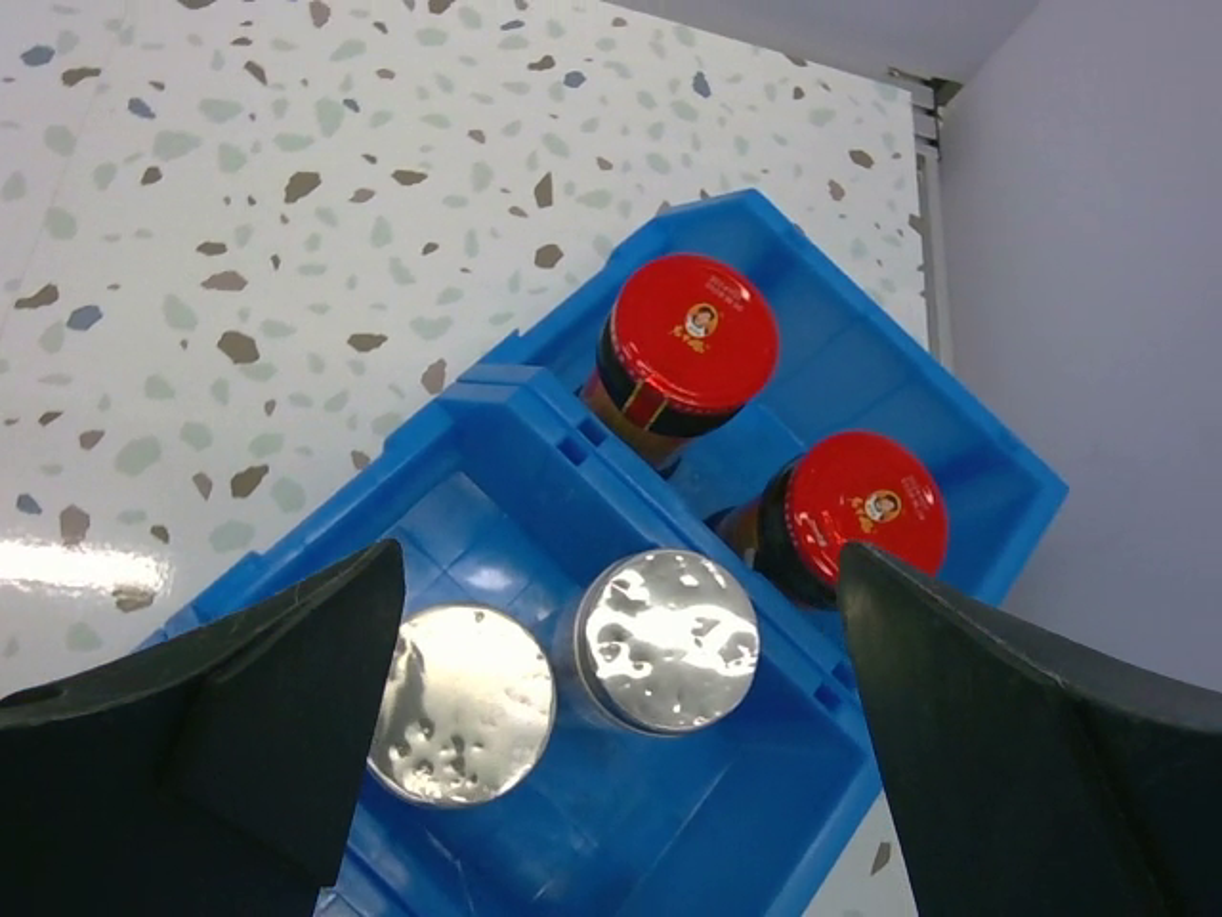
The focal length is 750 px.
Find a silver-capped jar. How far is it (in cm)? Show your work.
Location: (468, 702)
Edge pixels: (444, 806), (492, 609)
Size in the image = √((492 - 444)² + (806 - 609)²) = 203 px
Actual size ≈ 5.4 cm
Distance from the camera = focal length × actual size / size in the image = 750 × 5.4 / 203 = 20.0 cm
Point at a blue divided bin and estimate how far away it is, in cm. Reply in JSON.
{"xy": [503, 491], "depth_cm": 36.1}
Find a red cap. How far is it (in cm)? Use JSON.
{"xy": [860, 488], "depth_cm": 28.1}
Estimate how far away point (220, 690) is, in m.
0.085
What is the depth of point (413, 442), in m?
0.329
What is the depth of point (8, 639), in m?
0.316
